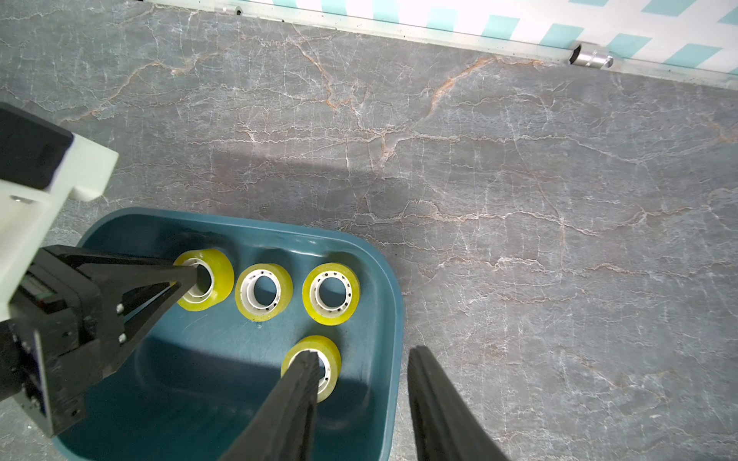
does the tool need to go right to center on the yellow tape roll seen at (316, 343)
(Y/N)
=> N
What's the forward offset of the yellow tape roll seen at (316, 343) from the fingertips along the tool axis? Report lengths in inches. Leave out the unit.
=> 3.4
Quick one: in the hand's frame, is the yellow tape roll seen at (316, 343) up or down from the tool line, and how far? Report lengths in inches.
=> down by 3.5
